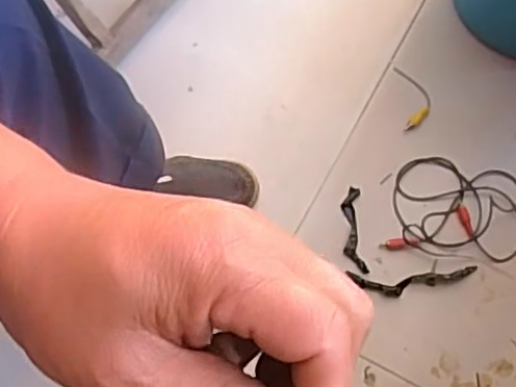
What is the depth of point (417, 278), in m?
0.769
